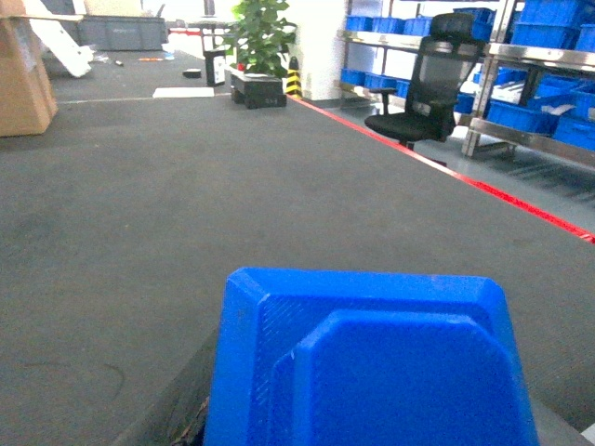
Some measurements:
(1) Give the depth of the surface at <109, 357> relative to the camera. Use metres. No need to be exact. Use a full sentence.
Solution: The surface at <109, 357> has a depth from the camera of 0.35 metres.
(2) Give the depth of the surface at <275, 111> relative to the camera. Use metres. No need to be exact. Use a full sentence.
Solution: The surface at <275, 111> has a depth from the camera of 1.21 metres.
(3) Give the depth of the surface at <20, 43> relative to the camera. Use metres. No need to be exact. Use a full sentence.
Solution: The surface at <20, 43> has a depth from the camera of 0.85 metres.
(4) Give the depth of the surface at <305, 252> relative to the camera. Use metres. No need to be exact. Use a full sentence.
Solution: The surface at <305, 252> has a depth from the camera of 0.51 metres.
(5) Give the depth of the surface at <78, 321> relative to the camera. Use metres. No need to be exact. Use a full sentence.
Solution: The surface at <78, 321> has a depth from the camera of 0.39 metres.
(6) Give the depth of the surface at <277, 325> relative to the camera. Use metres. No need to be exact. Use a full sentence.
Solution: The surface at <277, 325> has a depth from the camera of 0.07 metres.
